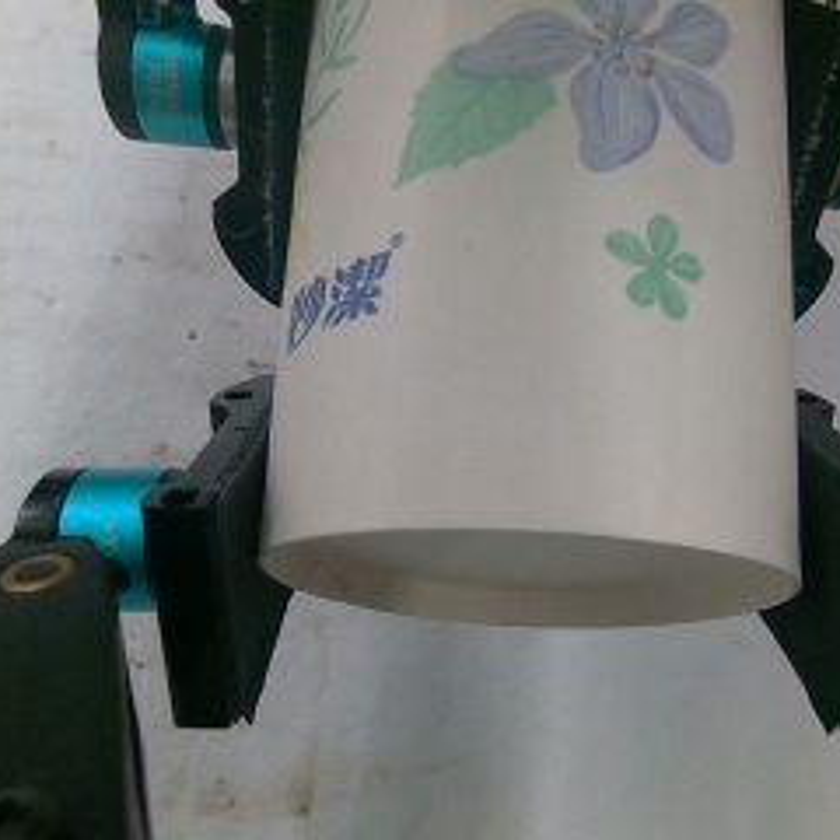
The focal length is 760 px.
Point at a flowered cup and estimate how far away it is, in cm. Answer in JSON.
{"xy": [533, 442], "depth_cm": 5.2}
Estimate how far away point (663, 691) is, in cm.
17.1
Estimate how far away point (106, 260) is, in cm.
19.9
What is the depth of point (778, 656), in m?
0.176
